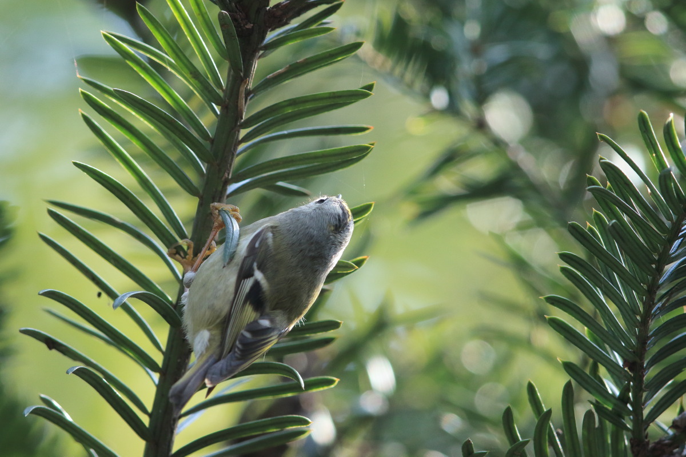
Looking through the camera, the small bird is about 0.242 metres away.
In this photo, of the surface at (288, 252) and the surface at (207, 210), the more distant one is the surface at (288, 252).
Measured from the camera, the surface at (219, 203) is 0.203 metres away.
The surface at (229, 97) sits 0.192 metres from the camera.
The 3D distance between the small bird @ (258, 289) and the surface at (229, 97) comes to 0.070 metres.
